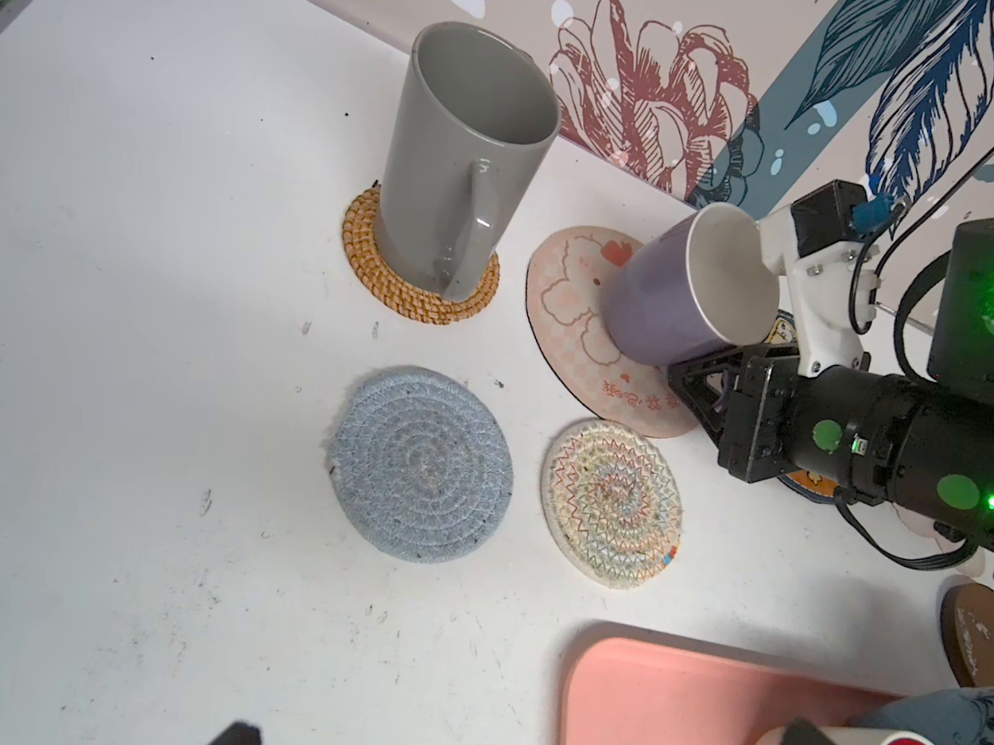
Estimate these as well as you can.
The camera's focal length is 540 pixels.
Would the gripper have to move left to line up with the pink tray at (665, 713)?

No.

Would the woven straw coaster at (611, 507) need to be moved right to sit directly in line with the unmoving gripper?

No.

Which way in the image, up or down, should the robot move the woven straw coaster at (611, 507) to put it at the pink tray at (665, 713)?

Down.

